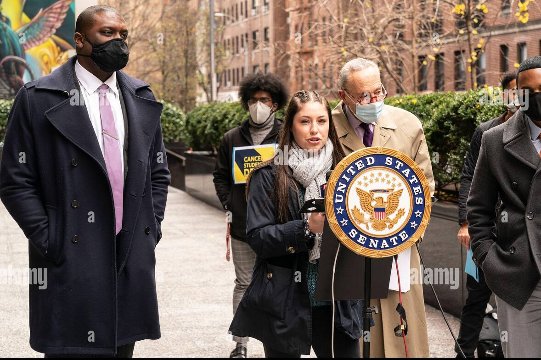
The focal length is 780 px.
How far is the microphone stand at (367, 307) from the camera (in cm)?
307.2
